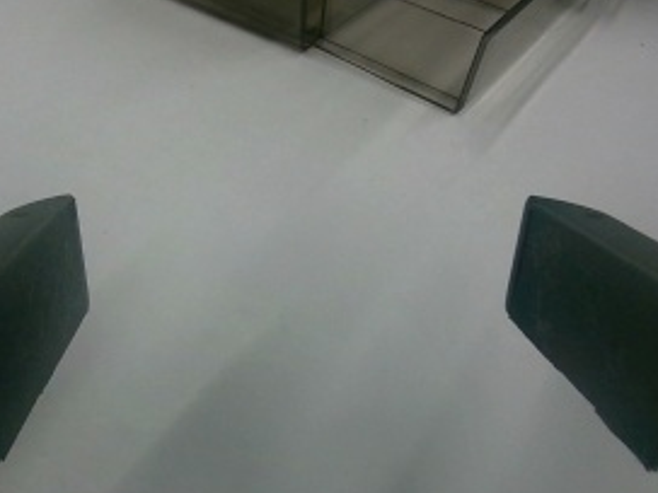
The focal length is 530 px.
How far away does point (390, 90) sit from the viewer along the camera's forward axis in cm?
20.0

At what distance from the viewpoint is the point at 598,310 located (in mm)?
79

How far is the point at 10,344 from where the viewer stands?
68mm

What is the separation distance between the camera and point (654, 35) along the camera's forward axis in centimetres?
23.5

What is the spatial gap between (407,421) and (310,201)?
70 millimetres

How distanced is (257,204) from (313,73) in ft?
0.242

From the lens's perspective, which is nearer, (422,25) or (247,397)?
(247,397)

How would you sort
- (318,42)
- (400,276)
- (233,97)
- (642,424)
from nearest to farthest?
1. (642,424)
2. (400,276)
3. (233,97)
4. (318,42)

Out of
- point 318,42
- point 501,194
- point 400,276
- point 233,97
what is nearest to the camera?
point 400,276

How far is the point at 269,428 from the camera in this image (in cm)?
11.5

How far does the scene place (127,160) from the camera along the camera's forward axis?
16.8 cm

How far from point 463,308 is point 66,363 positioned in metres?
0.100

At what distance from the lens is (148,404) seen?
11.6 centimetres

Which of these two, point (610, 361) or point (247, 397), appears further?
point (247, 397)

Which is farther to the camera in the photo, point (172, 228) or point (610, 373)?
point (172, 228)

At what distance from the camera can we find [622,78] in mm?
213

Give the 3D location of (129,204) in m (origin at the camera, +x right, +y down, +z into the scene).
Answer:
(-0.061, -0.013, 0.155)

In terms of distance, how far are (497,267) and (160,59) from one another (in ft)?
0.500

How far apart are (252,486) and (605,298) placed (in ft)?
0.243

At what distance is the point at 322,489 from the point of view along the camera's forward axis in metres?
0.108

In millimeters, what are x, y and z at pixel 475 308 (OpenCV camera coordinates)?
(37, 16, 140)

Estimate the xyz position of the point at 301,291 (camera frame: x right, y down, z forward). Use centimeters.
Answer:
(-0.8, 1.2, 13.9)

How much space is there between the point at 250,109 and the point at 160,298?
0.278ft
